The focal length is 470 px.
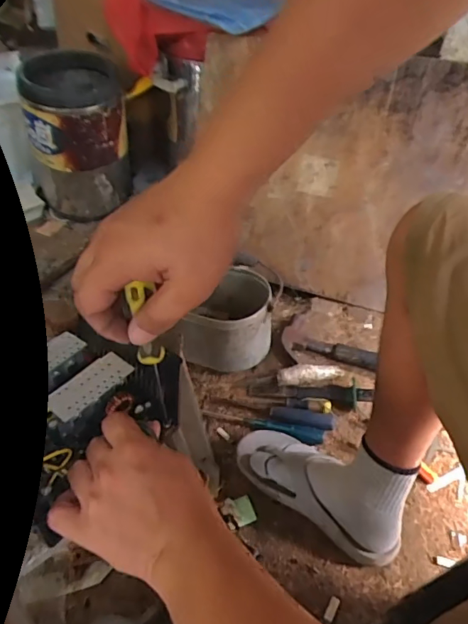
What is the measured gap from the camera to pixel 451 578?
1.462 ft

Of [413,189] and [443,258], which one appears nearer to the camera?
[443,258]

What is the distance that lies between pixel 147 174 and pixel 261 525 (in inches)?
39.87

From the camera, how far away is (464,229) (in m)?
0.428

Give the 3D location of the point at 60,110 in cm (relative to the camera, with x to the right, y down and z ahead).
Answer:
(-40.2, -46.8, 109.8)

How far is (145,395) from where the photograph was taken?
0.428 metres

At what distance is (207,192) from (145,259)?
5.2 centimetres

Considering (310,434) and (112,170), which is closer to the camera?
(310,434)

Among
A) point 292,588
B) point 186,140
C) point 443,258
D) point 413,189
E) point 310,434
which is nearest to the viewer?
point 443,258

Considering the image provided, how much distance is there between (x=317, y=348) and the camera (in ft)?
3.087

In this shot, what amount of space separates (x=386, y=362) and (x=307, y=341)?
39.7 cm

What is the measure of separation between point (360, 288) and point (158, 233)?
84.4 cm

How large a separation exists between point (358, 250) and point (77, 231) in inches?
30.75

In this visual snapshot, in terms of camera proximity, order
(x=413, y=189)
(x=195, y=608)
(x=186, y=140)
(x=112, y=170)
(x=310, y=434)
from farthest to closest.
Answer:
(x=186, y=140), (x=112, y=170), (x=413, y=189), (x=310, y=434), (x=195, y=608)

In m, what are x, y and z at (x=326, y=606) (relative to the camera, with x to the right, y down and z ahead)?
(0.124, 0.395, 0.633)

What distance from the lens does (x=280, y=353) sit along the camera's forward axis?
931mm

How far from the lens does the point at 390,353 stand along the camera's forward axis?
53.8 centimetres

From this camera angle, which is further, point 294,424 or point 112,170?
point 112,170

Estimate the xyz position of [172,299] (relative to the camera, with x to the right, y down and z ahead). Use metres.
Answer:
(-0.036, -0.008, 0.280)

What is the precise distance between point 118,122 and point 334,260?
0.660 meters

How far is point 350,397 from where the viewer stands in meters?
0.855

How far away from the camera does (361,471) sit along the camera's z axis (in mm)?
629

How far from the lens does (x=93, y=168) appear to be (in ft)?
4.033
